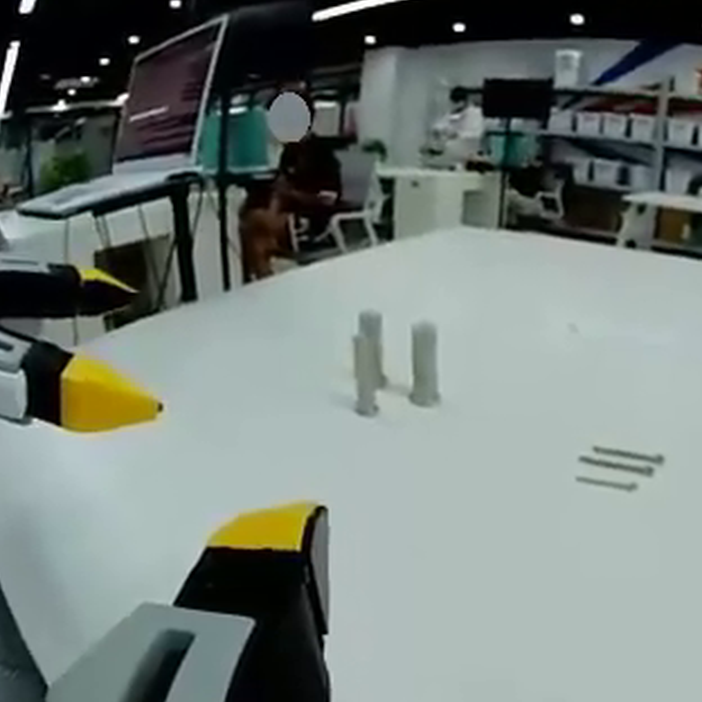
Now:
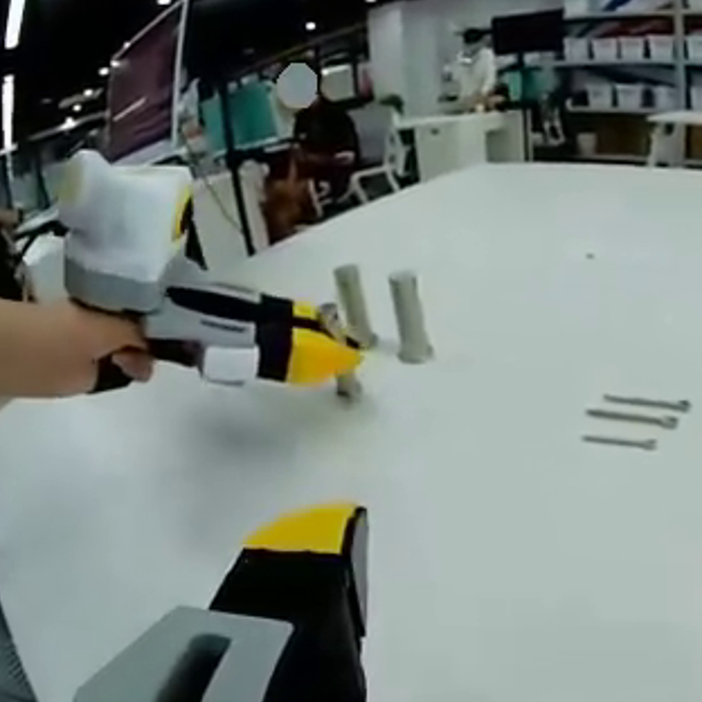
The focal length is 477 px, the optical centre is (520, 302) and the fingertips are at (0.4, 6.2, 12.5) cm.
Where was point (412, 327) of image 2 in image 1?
[426, 374]
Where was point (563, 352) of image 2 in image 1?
[554, 408]
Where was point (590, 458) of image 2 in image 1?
[578, 499]
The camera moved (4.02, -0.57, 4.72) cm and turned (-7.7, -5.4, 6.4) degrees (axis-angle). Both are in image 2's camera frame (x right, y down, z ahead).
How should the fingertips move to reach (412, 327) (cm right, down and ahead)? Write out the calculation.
In image 1: (426, 374)
Lens distortion: small
Without the rotation = (426, 374) rotated by (7.7, 5.4, -6.4) degrees = (478, 316)
Disparity in x = 478 − 412 = 66 px
Pixels from centre = 478 − 520 = -42 px
Depth = (focal length × move right − pixels from centre × move ahead) ÷ disparity = (477 × 4.02 − (-42) × 4.72) ÷ 66 = (1917.54 − (-198.24)) ÷ 66 = 2115.78 ÷ 66 = 32.1 cm
Right of the camera = (x − centre x) × depth ÷ focal length = (412 − 520) × 32.1 ÷ 477 = -7.3 cm
Down from the camera = (y − centre y) × depth ÷ focal length = (327 − 302) × 32.1 ÷ 477 = 1.7 cm
Offset = (right, down, depth) − fingertips = (-7.3, 1.7, 32.1) − (0.4, 6.2, 12.5) = (-7.7, -4.5, 19.6) cm
Between the fingers? no
